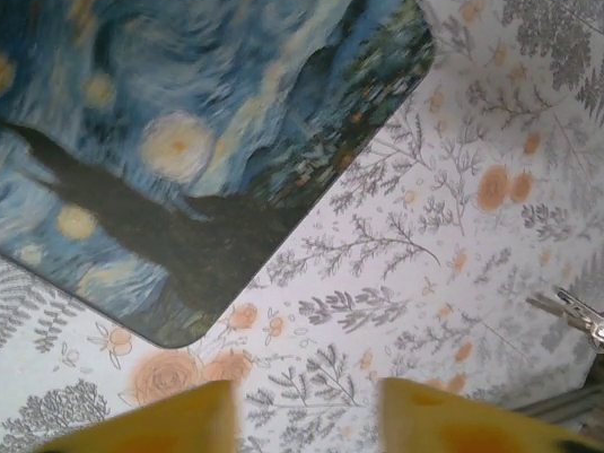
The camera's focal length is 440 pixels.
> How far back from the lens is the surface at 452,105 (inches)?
12.4 in
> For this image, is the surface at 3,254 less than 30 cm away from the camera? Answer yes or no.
yes
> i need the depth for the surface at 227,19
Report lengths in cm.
14.4 cm
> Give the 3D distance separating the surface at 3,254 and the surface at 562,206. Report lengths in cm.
46.7 cm
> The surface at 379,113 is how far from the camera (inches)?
7.4 in
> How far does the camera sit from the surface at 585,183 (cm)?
44.9 cm
